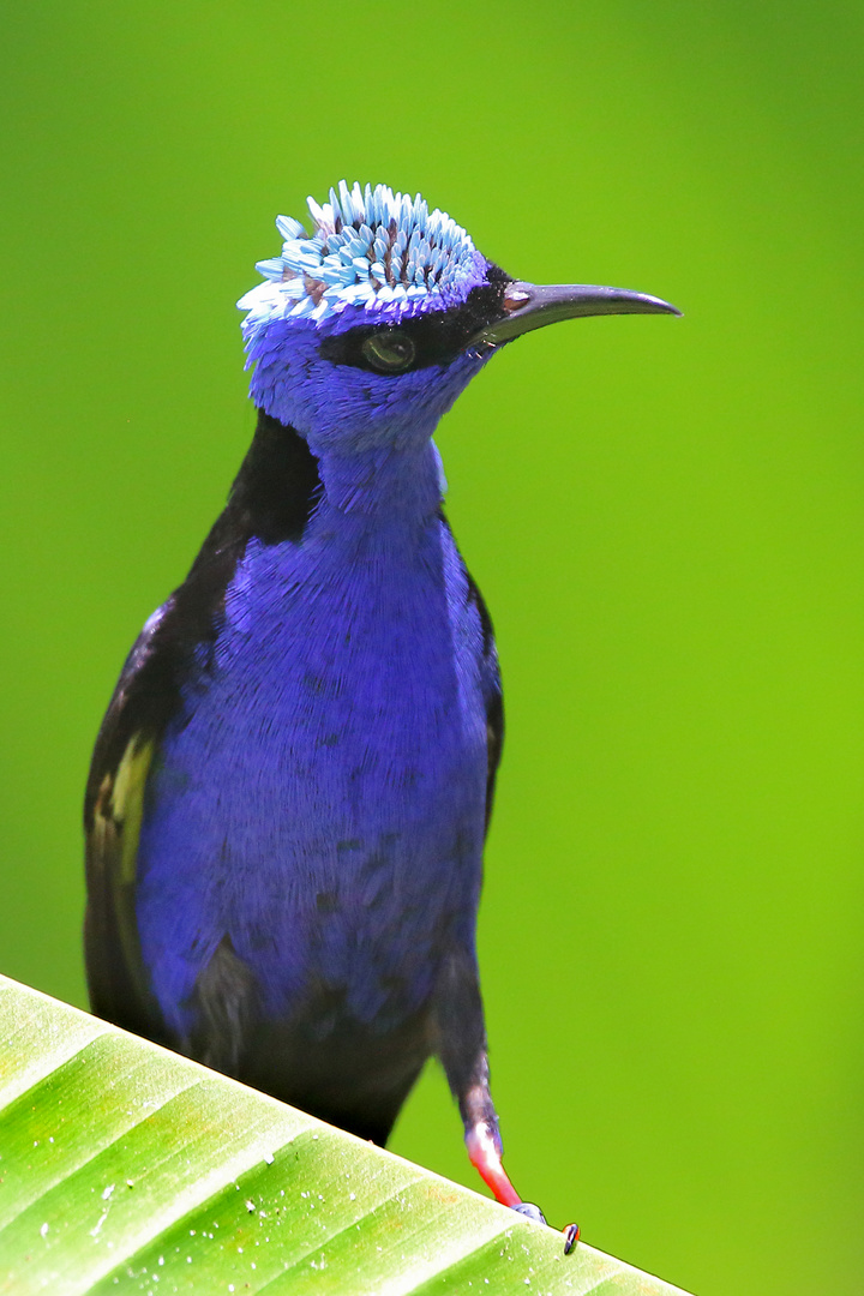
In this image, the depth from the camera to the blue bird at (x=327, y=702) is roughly 178 millimetres.
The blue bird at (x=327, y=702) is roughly 34 millimetres across.
